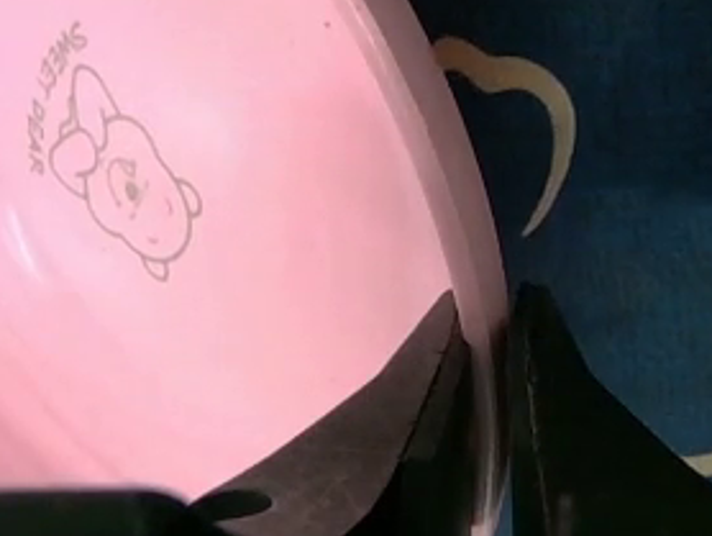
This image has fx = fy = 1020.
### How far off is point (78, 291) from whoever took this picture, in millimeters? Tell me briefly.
Measured from the camera, point (78, 291) is 230 millimeters away.

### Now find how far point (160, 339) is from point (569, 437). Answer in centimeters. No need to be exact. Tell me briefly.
The real-world distance between point (569, 437) and point (160, 339) is approximately 14 centimeters.

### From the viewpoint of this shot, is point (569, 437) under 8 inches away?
yes

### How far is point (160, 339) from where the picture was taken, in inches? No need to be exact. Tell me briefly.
Point (160, 339) is at a depth of 9 inches.

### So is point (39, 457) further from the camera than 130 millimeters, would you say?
yes

